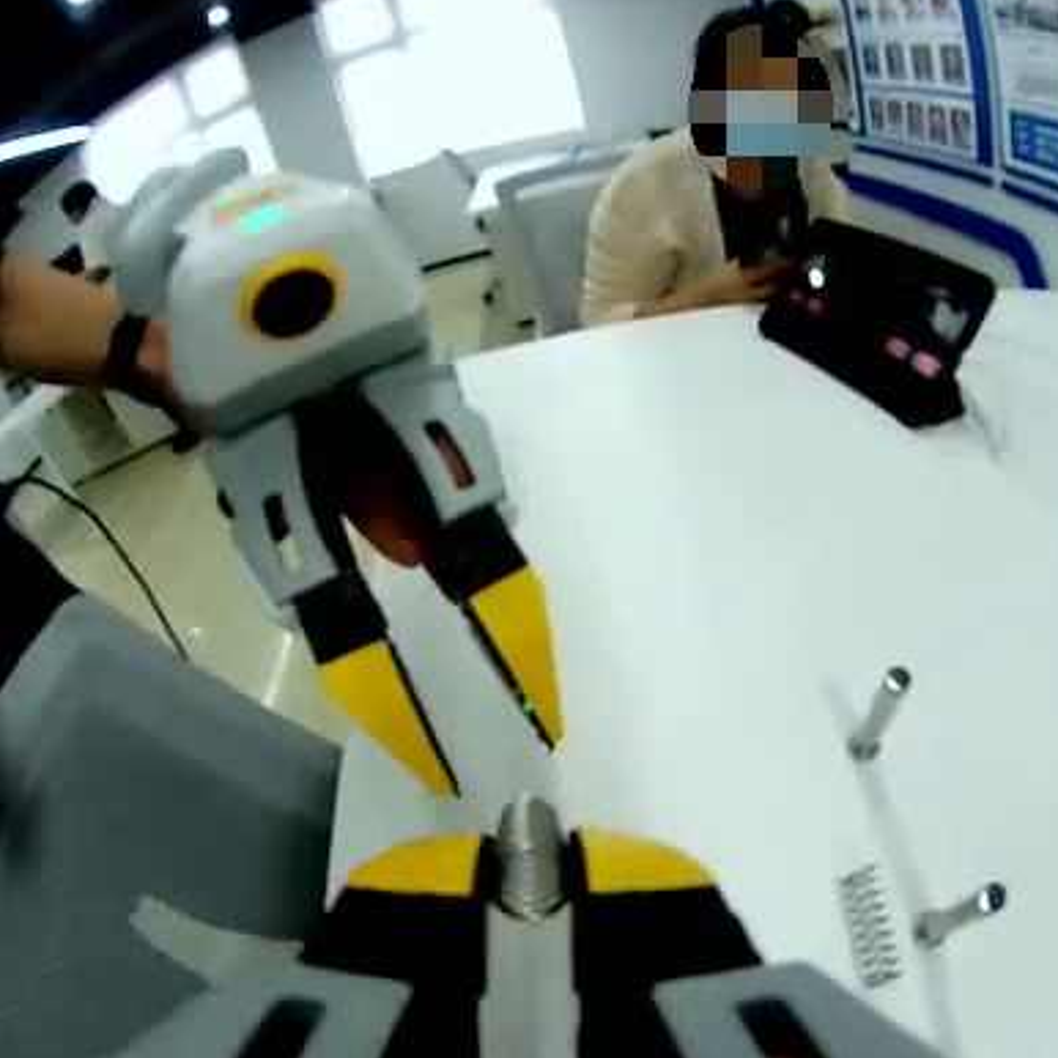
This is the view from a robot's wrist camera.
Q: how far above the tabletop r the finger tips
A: 12 cm
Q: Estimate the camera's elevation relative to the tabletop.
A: 24 cm
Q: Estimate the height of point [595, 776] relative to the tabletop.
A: 0 cm
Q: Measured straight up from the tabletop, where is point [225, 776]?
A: 4 cm
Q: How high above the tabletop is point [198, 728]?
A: 6 cm
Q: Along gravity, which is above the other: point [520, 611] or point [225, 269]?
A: point [225, 269]
